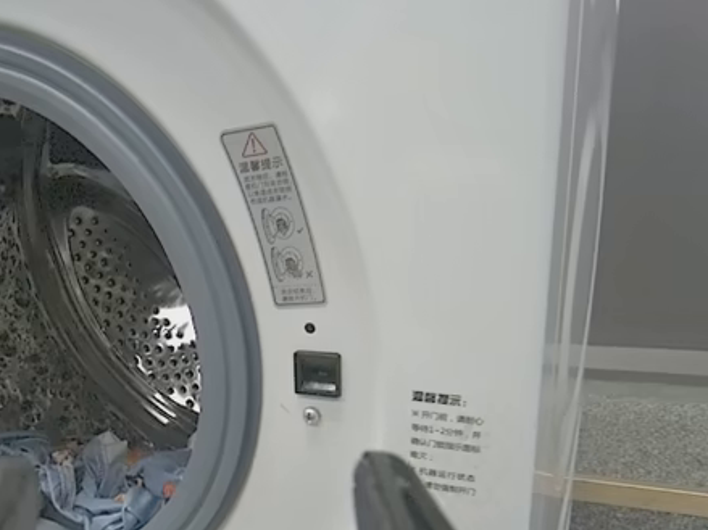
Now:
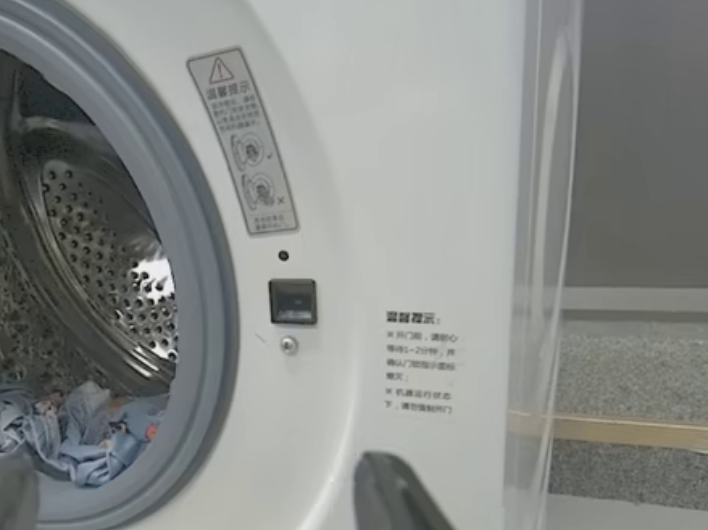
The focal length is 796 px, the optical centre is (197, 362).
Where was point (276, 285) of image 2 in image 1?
[301, 357]
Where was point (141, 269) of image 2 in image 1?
[162, 316]
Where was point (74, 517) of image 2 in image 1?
out of view
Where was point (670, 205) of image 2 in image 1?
[693, 267]
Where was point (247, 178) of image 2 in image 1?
[276, 250]
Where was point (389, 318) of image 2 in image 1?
[415, 397]
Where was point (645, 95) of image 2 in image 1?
[670, 158]
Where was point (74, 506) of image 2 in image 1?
out of view
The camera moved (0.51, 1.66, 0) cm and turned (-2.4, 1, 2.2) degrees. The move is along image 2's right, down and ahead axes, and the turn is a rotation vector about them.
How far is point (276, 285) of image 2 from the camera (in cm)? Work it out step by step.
In image 1: (301, 357)
Lens distortion: small
With the camera's turn undone = (301, 357) rotated by (2.4, -1, -2.2) degrees = (286, 320)
Disparity in y = 320 - 285 = 35 px
Pixels from centre = 320 - 362 = -42 px
Depth = (focal length * move down - pixels from centre * move ahead) / disparity = (796 * 1.66 - (-42) * 0) / 35 = (1321.36 - 0) / 35 = 1321.36 / 35 = 37.8 cm
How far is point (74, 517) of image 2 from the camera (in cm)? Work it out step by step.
In image 1: out of view, so can't triangulate
Estimated depth ~ 51.2 cm
